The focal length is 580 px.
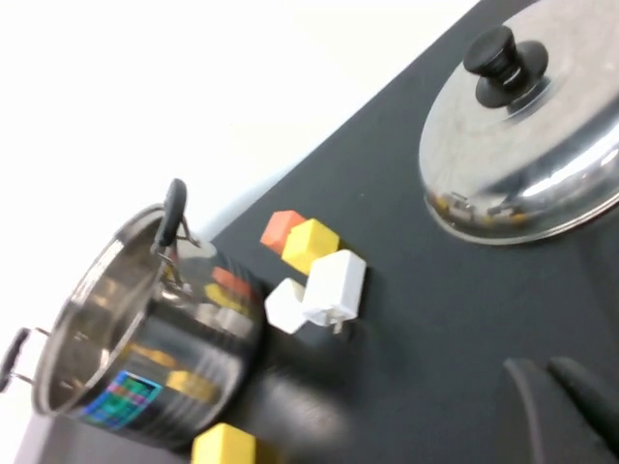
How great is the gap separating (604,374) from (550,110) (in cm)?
17.4

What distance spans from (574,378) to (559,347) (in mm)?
262

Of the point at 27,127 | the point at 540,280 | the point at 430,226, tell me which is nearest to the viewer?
the point at 540,280

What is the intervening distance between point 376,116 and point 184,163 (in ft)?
0.888

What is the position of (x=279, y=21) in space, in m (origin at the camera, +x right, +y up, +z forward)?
(-0.031, 0.240, 0.633)

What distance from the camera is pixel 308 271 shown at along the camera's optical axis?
0.573 m

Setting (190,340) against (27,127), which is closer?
(190,340)

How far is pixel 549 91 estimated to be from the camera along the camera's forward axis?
39.7 cm

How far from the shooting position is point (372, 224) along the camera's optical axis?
54.5cm

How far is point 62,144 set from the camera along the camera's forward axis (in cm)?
74.5

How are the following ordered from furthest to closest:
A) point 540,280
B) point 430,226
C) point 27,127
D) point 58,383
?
point 27,127 > point 58,383 > point 430,226 > point 540,280

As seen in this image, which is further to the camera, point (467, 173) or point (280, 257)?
point (280, 257)

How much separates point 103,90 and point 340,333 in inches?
16.42

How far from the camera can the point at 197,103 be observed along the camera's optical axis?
2.320 feet

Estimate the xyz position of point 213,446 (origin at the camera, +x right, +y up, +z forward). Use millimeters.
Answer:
(-78, -167, 489)

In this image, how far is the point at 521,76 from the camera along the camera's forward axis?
412 mm

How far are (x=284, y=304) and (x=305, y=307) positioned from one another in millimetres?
47

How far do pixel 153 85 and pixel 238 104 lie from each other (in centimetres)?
10.0

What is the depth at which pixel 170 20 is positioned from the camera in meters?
0.630

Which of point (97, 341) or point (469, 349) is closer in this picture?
point (469, 349)

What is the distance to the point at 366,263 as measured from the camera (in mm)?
520

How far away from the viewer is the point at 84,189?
2.620 feet

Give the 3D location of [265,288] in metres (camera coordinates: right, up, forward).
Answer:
(-0.046, -0.047, 0.632)
